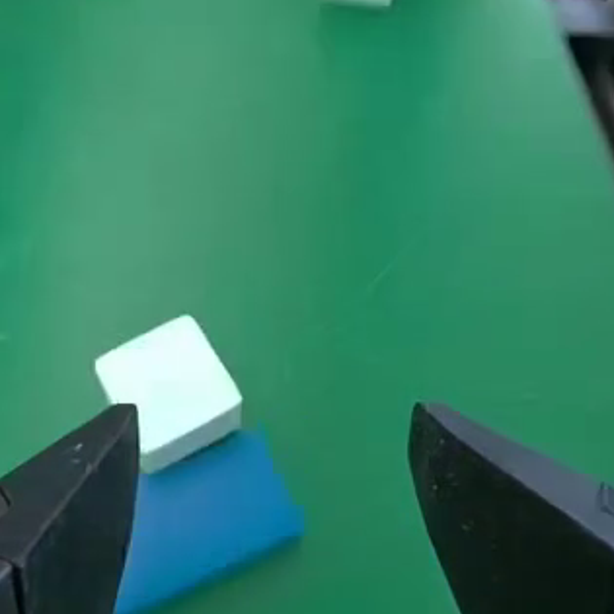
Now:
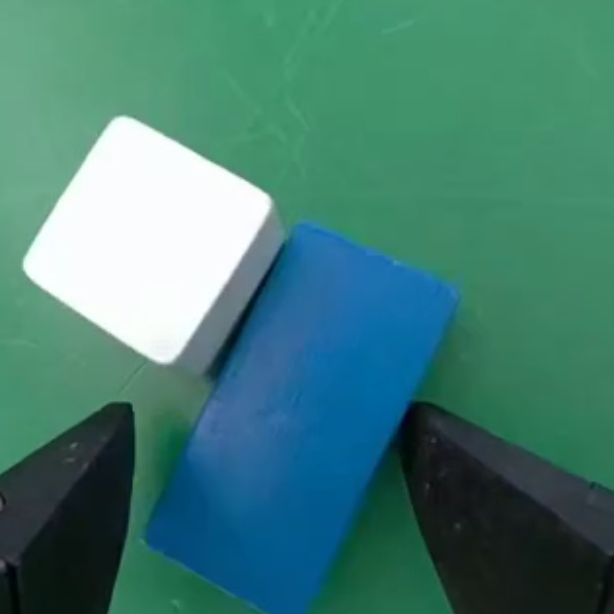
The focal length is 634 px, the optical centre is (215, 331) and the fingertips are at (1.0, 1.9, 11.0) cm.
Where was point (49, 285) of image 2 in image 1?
[103, 380]
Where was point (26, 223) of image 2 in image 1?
[105, 341]
